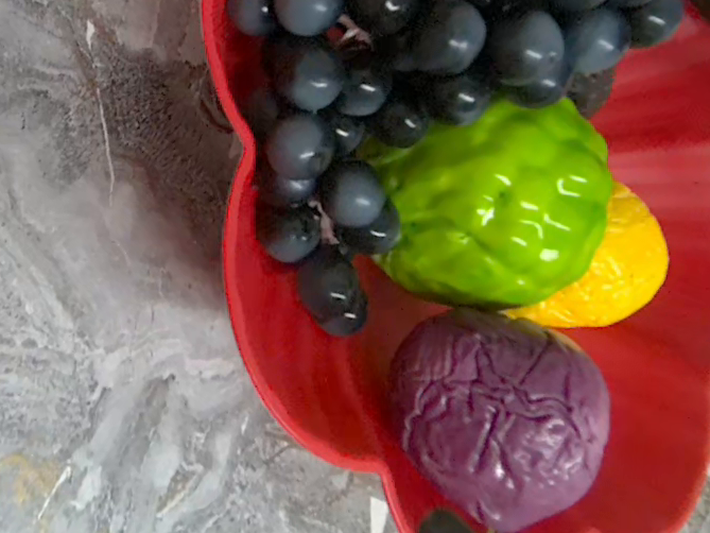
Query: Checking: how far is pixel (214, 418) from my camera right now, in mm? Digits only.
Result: 231
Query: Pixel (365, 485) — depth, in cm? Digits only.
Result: 27.4
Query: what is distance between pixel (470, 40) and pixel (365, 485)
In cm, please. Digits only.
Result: 14.8
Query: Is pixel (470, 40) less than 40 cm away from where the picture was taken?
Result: yes
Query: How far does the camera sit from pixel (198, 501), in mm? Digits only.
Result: 228
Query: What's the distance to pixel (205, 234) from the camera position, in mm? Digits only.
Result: 229
